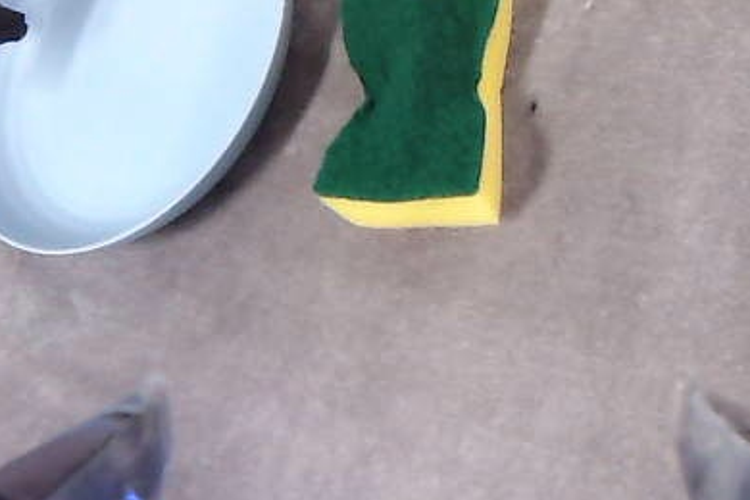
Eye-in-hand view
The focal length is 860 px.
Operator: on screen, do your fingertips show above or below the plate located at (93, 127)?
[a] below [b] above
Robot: a
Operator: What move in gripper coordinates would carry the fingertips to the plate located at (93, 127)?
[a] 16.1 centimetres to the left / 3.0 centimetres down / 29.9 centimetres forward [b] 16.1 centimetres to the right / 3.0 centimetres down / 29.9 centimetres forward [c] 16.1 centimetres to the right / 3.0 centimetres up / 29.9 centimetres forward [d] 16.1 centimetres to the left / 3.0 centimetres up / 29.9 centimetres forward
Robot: a
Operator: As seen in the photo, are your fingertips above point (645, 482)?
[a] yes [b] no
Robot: a
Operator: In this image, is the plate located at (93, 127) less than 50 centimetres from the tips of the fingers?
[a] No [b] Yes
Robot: b
